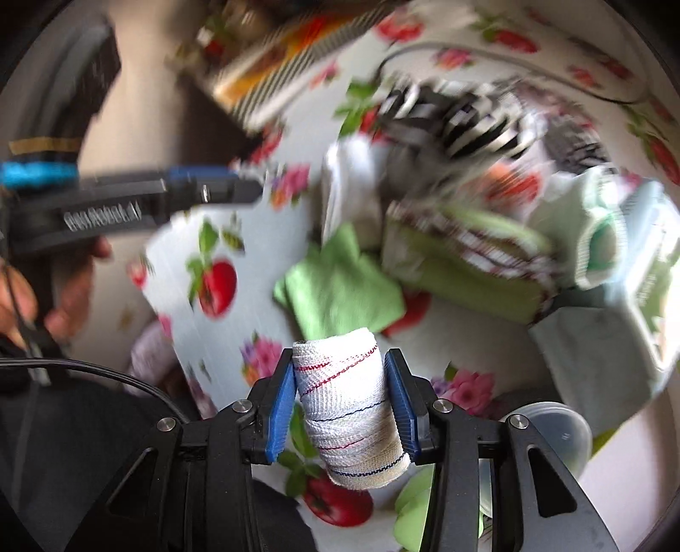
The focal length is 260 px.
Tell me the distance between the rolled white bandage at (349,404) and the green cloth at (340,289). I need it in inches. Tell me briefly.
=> Roughly 4.3 inches in a straight line.
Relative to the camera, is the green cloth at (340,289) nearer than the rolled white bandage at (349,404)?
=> No
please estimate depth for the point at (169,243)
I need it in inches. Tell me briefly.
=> I'd estimate 11.4 inches.
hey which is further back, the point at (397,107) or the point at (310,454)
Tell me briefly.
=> The point at (310,454) sits farther back.
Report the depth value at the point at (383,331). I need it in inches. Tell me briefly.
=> I'd estimate 7.3 inches.
